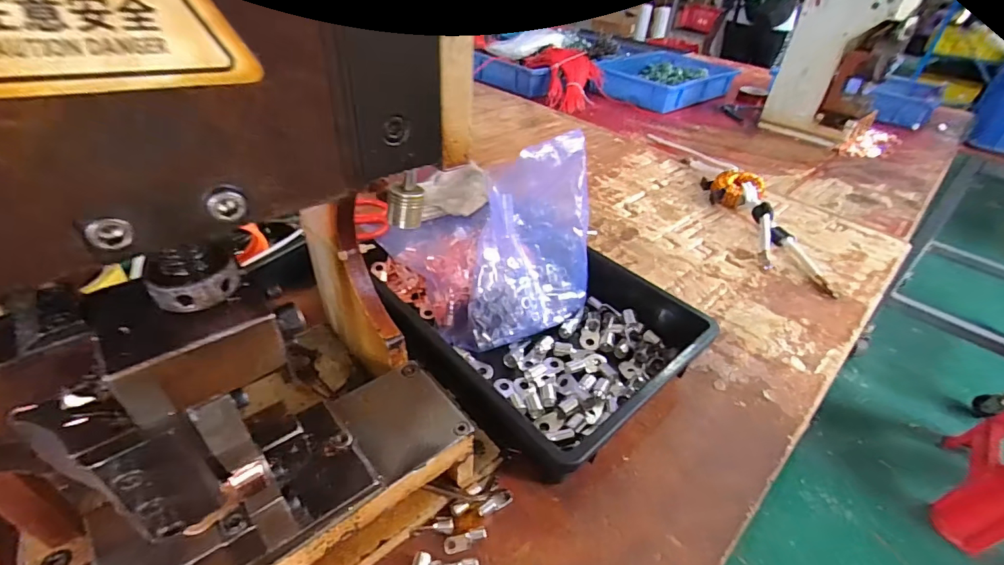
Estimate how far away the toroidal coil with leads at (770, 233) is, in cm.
72.5
